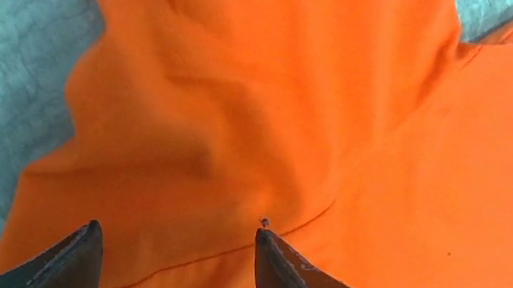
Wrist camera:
**Question:** Are my fingertips within 9 centimeters of the orange cloth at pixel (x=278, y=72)?
**Answer:** yes

